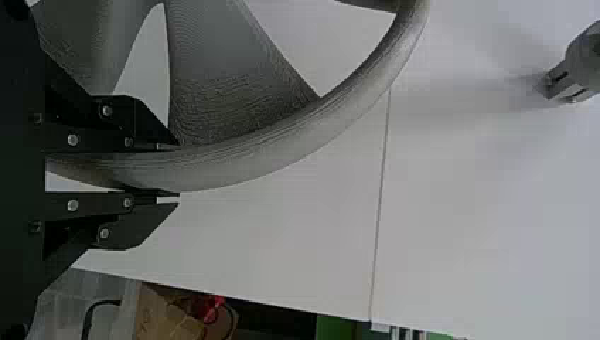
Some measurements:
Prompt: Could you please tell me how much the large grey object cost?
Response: I'm sorry, but its price can't be told from a photo.

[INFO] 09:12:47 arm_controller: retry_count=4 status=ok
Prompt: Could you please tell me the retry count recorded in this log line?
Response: The retry count is 4.

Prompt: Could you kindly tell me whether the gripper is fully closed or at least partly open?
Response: It is at least partly open, with a visible gap between its jaws.

Prompt: How much distance separates the camera from the spot at (583, 64)? [cm] Round it. Just the number.
Response: 28

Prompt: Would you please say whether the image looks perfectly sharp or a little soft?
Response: It looks a little soft, with fine detail somewhat blurred.

